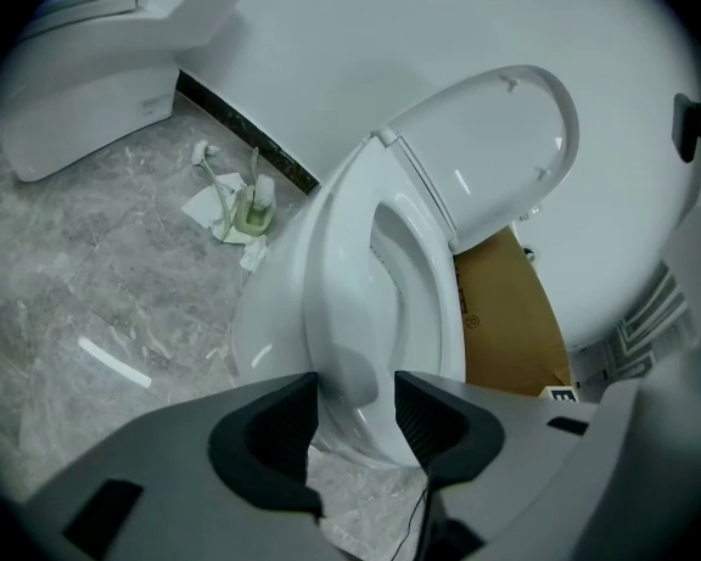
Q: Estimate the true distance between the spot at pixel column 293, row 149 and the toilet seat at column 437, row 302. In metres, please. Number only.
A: 0.779
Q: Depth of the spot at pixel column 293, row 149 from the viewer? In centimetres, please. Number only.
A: 65.4
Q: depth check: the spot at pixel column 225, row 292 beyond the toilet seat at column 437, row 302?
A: yes
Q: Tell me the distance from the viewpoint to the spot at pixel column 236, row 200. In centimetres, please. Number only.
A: 52.1
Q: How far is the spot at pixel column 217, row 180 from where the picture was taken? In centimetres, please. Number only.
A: 50.1
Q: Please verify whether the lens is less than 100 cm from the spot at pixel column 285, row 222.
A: yes
